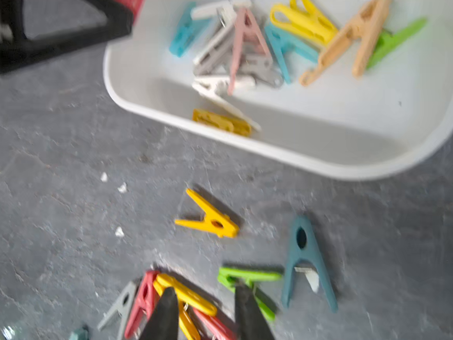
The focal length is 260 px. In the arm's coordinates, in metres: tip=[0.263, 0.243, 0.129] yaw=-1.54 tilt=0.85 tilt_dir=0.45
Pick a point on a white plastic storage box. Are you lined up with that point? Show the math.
White plastic storage box: at (349, 128)
Where the gripper would land if lowered vertically: (266, 272)
Offset right in the picture ≈ 0.067 m
Offset up in the picture ≈ 0.095 m
Picture right, in the arm's axes = (cos(yaw), sin(yaw)) = (cos(-1.54), sin(-1.54)) = (0.031, -1.000)
Picture up, in the arm's axes = (-sin(yaw), cos(yaw)) = (1.000, 0.031)
Move = offset right * picture right + offset up * picture up = 0.067 * (0.031, -1.000) + 0.095 * (1.000, 0.031) = (0.097, -0.064) m
New position = tip + move = (0.263, 0.243) + (0.097, -0.064) = (0.360, 0.179) m
Distance to move = sqrt(0.097^2 + (-0.064)^2) = 0.116 m
Lined up (within 0.02 m)? 0.116 >= 0.02, so no
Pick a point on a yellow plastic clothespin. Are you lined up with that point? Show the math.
Yellow plastic clothespin: at (308, 25)
Where the gripper would land if lowered vertically: (266, 272)
Offset right in the picture ≈ 0.047 m
Offset up in the picture ≈ 0.174 m
Picture right, in the arm's axes = (cos(yaw), sin(yaw)) = (cos(-1.54), sin(-1.54)) = (0.031, -1.000)
Picture up, in the arm's axes = (-sin(yaw), cos(yaw)) = (1.000, 0.031)
Move = offset right * picture right + offset up * picture up = 0.047 * (0.031, -1.000) + 0.174 * (1.000, 0.031) = (0.175, -0.042) m
New position = tip + move = (0.263, 0.243) + (0.175, -0.042) = (0.438, 0.201) m
Distance to move = sqrt(0.175^2 + (-0.042)^2) = 0.180 m
Lined up (within 0.02 m)? 0.180 >= 0.02, so no
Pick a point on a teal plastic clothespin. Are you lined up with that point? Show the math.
Teal plastic clothespin: at (285, 42)
Where the gripper would land if lowered vertically: (266, 272)
Offset right in the picture ≈ 0.028 m
Offset up in the picture ≈ 0.168 m
Picture right, in the arm's axes = (cos(yaw), sin(yaw)) = (cos(-1.54), sin(-1.54)) = (0.031, -1.000)
Picture up, in the arm's axes = (-sin(yaw), cos(yaw)) = (1.000, 0.031)
Move = offset right * picture right + offset up * picture up = 0.028 * (0.031, -1.000) + 0.168 * (1.000, 0.031) = (0.169, -0.023) m
New position = tip + move = (0.263, 0.243) + (0.169, -0.023) = (0.432, 0.220) m
Distance to move = sqrt(0.169^2 + (-0.023)^2) = 0.171 m
Lined up (within 0.02 m)? 0.171 >= 0.02, so no
